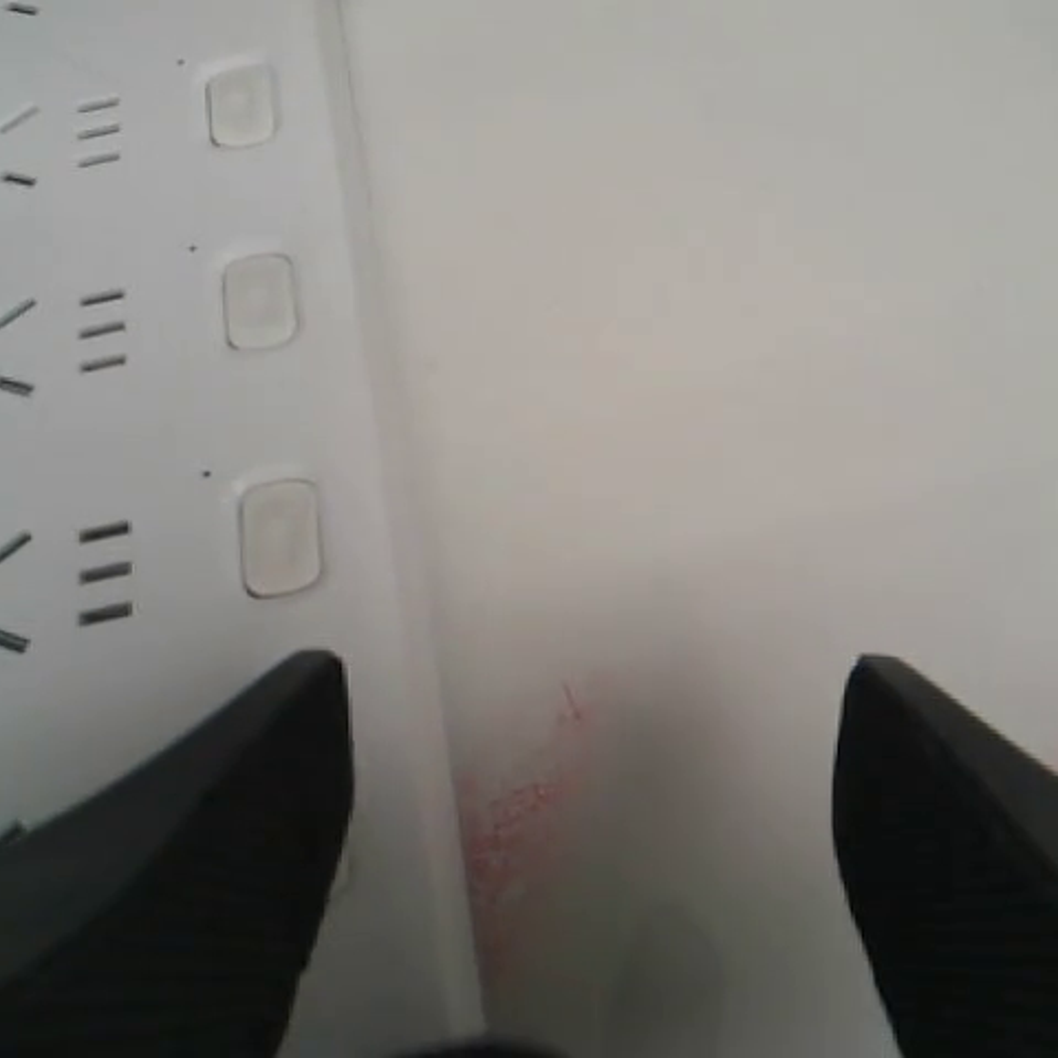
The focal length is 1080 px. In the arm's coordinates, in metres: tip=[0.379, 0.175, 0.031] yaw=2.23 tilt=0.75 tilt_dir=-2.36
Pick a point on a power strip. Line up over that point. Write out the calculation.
Power strip: pixel (164, 474)
Going straight down, the gripper lands at: (618, 827)
Error right in the picture ≈ -0.066 m
Error up in the picture ≈ 0.047 m
Picture right, in the arm's axes = (cos(yaw), sin(yaw)) = (cos(2.23), sin(2.23)) = (-0.612, 0.790)
Picture up, in the arm's axes = (-sin(yaw), cos(yaw)) = (-0.790, -0.612)
Move = error right × picture right + error up × picture up = -0.066 × (-0.612, 0.790) + 0.047 × (-0.790, -0.612) = (0.003, -0.081) m
New position = tip + move = (0.379, 0.175) + (0.003, -0.081) = (0.382, 0.094) m
Length of the move = √(0.003² + (-0.081)²) = 0.081 m
Lined up before the move (within 0.02 m)? 0.081 ≥ 0.02, so no
